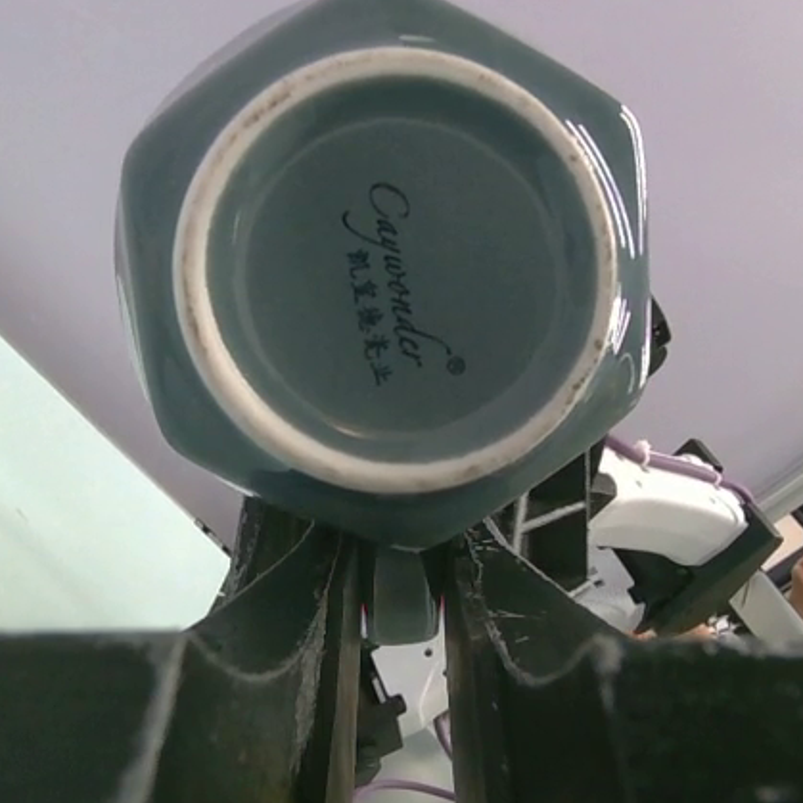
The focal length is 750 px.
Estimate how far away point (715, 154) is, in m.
0.70
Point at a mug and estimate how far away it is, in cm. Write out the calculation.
Pixel: (382, 275)
Edge pixels: (259, 492), (515, 40)
Size in the image = sqrt((515 - 259)**2 + (492 - 40)**2) = 519 px
Actual size ~ 6.1 cm
Distance = focal length * actual size / size in the image = 750 * 6.1 / 519 = 8.8 cm
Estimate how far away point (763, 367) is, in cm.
76.8
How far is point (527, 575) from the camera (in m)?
0.10
